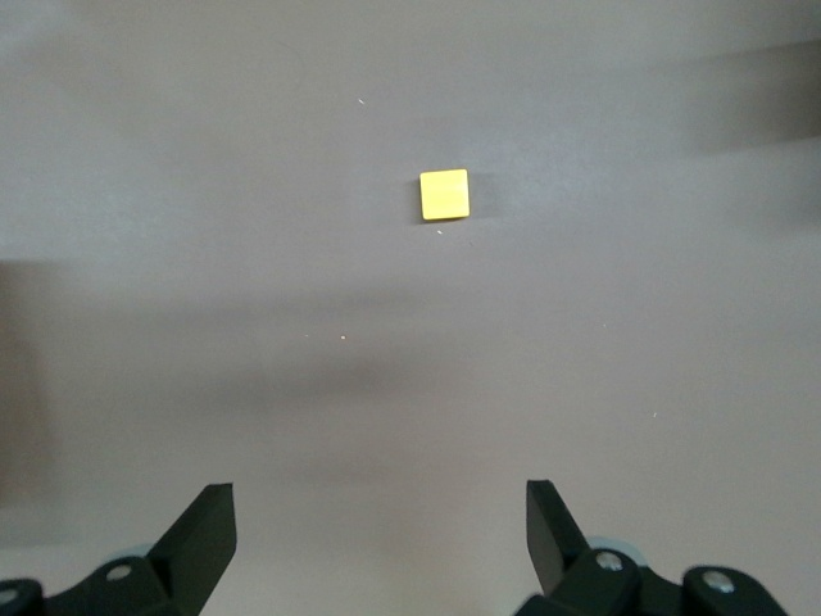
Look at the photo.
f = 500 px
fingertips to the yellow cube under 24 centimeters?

nope

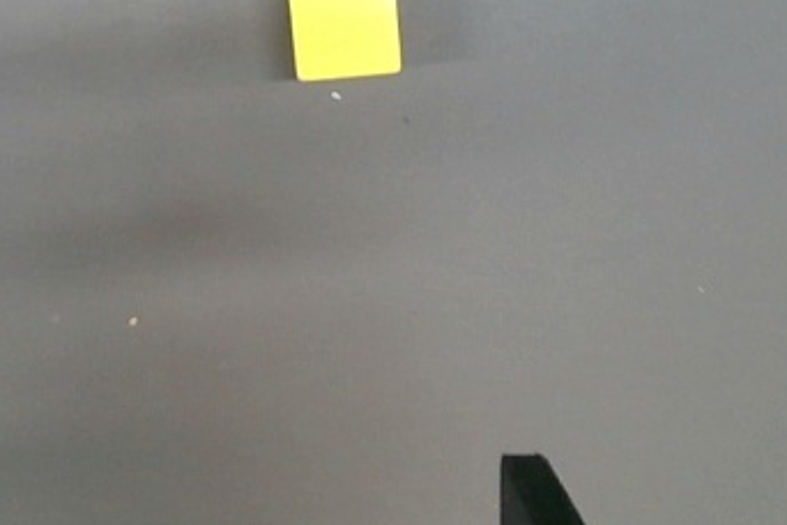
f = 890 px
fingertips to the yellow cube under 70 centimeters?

yep

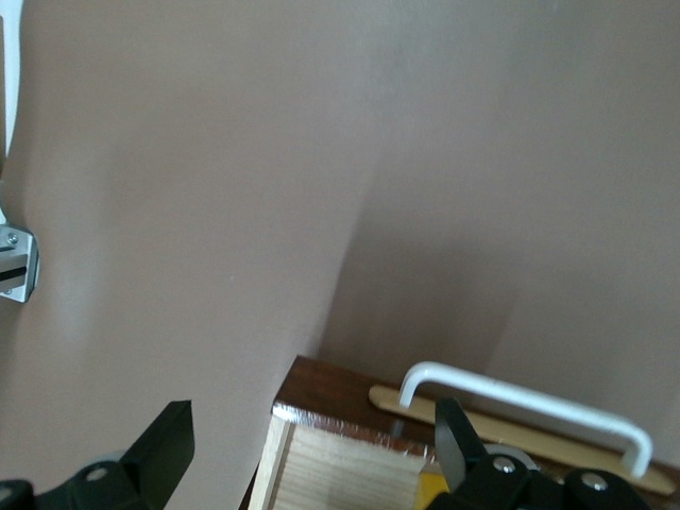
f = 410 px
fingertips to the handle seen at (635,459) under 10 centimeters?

nope

